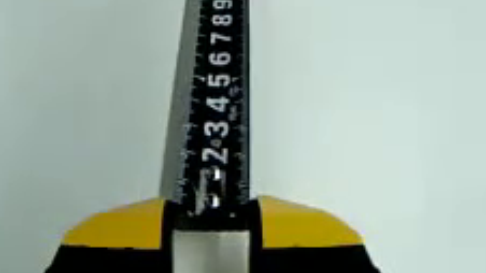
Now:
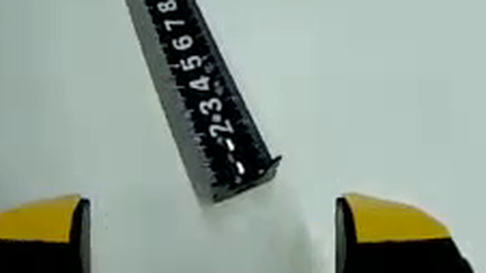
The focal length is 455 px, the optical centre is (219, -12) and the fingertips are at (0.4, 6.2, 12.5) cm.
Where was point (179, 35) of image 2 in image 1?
[220, 50]
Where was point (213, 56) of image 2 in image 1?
[242, 81]
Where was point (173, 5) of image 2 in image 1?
[228, 20]
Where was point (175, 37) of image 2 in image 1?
[215, 52]
